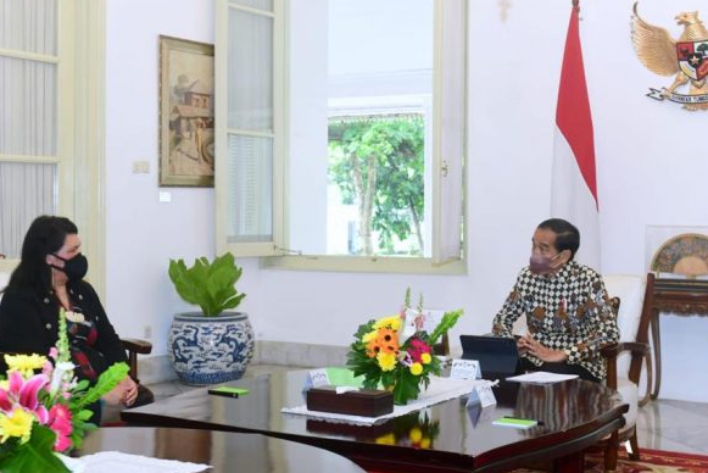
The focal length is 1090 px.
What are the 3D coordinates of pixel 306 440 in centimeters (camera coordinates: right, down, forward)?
(-14, 59, 314)

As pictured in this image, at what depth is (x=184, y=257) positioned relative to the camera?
7.62 m

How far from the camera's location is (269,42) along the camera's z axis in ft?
26.6

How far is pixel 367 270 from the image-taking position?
795 cm

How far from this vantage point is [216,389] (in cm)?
400

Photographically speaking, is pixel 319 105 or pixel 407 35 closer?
pixel 319 105

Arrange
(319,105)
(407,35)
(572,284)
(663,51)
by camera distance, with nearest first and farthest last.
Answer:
(572,284)
(663,51)
(319,105)
(407,35)

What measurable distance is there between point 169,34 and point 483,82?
2167 mm

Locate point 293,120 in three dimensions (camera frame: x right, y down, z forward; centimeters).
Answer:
(-50, -95, 882)

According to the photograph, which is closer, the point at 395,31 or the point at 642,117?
the point at 642,117

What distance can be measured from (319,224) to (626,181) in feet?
10.9

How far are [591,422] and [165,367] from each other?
463 centimetres

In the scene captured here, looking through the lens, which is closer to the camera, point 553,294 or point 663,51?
point 553,294

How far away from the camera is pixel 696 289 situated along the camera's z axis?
21.2 ft

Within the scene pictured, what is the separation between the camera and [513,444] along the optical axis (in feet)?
9.78

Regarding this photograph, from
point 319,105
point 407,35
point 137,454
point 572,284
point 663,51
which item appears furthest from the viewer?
point 407,35

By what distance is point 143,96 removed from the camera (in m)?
7.23

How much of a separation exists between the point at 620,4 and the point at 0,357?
4.65 m

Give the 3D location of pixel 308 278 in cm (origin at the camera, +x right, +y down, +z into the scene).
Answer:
(-34, 32, 821)

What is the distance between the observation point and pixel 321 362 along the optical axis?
806cm

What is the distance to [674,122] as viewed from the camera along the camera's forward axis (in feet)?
22.5

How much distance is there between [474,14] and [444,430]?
4802 mm

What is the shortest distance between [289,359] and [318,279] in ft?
2.11
